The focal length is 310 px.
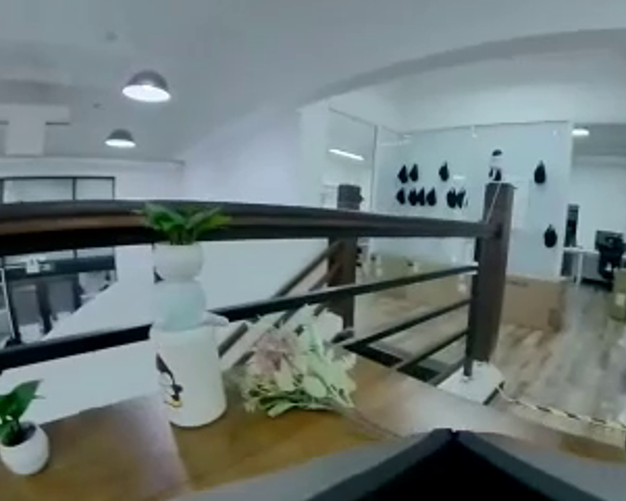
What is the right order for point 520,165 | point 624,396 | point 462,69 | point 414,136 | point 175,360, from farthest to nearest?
point 414,136
point 462,69
point 520,165
point 624,396
point 175,360

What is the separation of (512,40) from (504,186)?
901 millimetres

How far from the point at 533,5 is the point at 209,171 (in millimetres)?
5009

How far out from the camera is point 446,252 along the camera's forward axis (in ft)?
12.51

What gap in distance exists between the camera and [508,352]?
205.1 centimetres

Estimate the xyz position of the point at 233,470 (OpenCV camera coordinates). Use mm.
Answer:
(-106, 238, 323)

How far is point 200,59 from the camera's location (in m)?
4.06

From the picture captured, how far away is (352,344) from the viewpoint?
0.97 m

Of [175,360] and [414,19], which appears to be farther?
[414,19]

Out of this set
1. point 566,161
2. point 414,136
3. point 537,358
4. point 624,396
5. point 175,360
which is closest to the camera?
point 175,360

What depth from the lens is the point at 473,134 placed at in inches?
137.43

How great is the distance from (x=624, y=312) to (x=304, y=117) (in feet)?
14.34

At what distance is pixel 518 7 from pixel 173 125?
17.202 feet

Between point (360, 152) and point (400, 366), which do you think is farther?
point (360, 152)

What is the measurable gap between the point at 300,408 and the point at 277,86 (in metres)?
3.43

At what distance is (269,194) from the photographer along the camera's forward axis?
3.91 m

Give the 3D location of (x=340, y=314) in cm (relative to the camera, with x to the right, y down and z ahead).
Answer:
(22.3, 57.4, 281.8)

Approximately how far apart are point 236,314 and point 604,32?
2070 mm

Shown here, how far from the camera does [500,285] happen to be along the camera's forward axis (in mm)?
1604

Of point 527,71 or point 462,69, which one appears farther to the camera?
point 462,69

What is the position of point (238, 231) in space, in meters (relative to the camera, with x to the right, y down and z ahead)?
(-0.158, -0.040, 0.707)

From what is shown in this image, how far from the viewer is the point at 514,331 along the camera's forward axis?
97.35 inches

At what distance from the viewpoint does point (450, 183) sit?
12.394 ft
